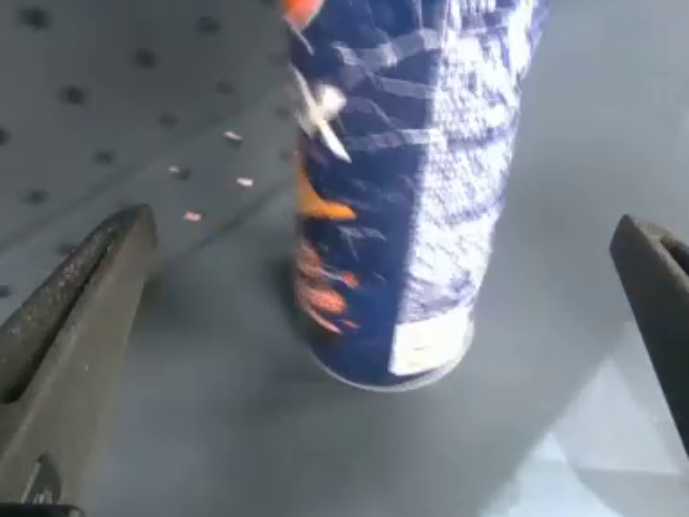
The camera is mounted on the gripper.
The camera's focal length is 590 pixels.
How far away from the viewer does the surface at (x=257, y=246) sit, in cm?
Depth: 24.6 centimeters.
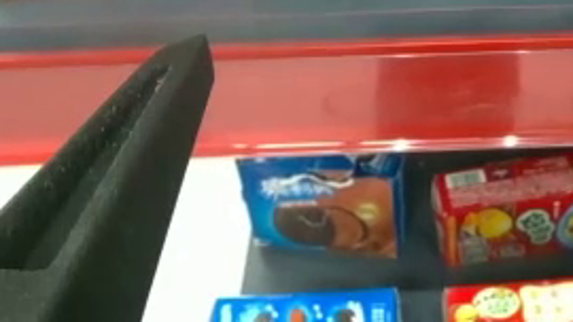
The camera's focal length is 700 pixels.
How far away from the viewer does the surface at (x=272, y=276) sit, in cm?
Depth: 56.3 centimeters.
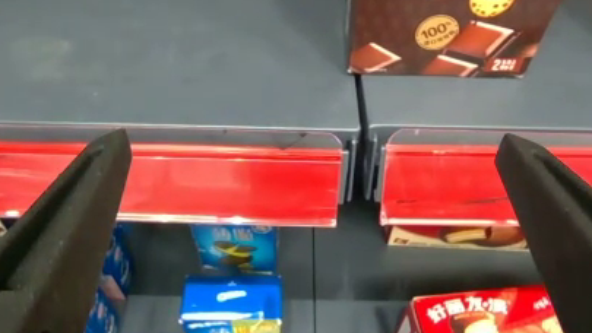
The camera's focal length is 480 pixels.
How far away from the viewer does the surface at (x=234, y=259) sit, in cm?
Depth: 57.3 centimeters.
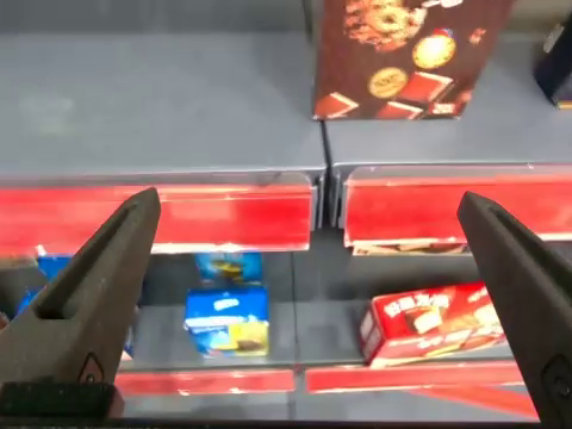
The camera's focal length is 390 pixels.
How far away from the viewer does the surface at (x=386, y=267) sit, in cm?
Depth: 62.4 centimeters.
